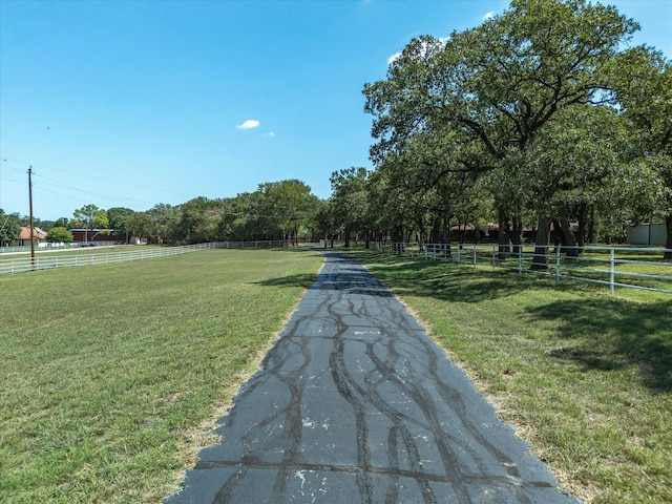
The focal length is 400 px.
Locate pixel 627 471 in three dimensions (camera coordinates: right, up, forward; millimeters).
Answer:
(1962, -1481, 2680)

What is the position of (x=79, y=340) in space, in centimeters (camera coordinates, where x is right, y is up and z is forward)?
(-457, -158, 709)

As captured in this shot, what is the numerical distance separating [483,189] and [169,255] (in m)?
41.0

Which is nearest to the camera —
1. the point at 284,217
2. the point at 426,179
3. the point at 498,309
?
the point at 498,309

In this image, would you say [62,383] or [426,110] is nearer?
[62,383]

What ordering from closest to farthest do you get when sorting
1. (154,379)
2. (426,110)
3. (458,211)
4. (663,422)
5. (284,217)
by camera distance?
(663,422) → (154,379) → (426,110) → (458,211) → (284,217)

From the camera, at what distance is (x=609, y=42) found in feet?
42.4

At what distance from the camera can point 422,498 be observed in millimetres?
2439

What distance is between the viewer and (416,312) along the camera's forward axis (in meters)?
8.61

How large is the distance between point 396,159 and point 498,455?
14.7 metres

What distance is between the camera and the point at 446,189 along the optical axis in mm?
20797

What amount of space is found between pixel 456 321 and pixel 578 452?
4.68m

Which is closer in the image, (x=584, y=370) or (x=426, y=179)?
(x=584, y=370)

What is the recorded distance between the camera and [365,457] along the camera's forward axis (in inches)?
113

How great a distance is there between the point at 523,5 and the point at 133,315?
1512 centimetres

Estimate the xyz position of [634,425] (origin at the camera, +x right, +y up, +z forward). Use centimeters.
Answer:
(249, -145, 331)

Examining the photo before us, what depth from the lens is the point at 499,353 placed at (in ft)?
18.0

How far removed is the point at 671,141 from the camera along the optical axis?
670 inches

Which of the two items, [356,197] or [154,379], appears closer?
[154,379]

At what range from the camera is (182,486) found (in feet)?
8.44

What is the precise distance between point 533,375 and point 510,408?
3.54ft

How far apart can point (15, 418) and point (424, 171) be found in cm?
1546

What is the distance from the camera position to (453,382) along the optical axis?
4.39 meters
